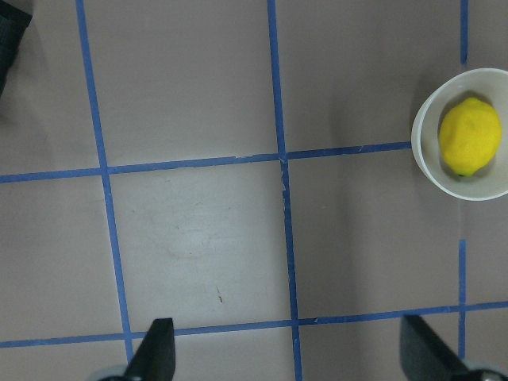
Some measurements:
Is the lemon leftward or rightward of the gripper?
Right.
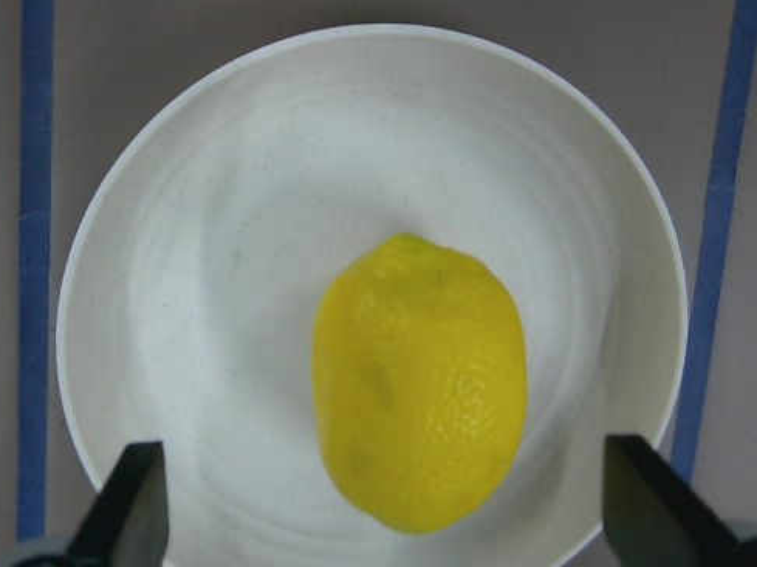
Is the lemon leftward or rightward of the gripper?
Right.
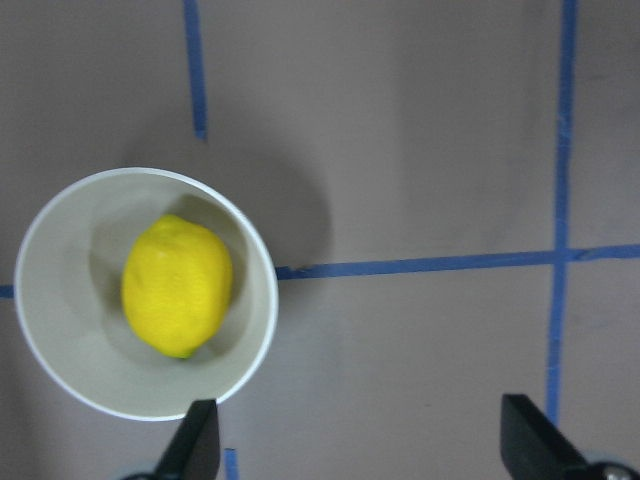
Is the lemon leftward or rightward of the gripper?
Left.
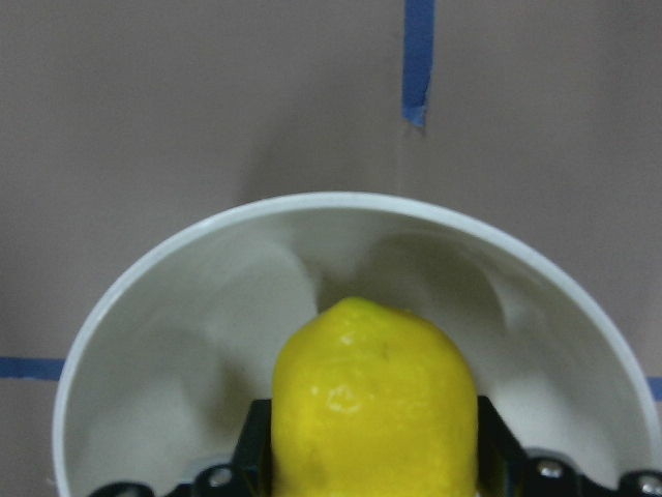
Is the bowl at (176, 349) leftward or rightward of the gripper?
Left.
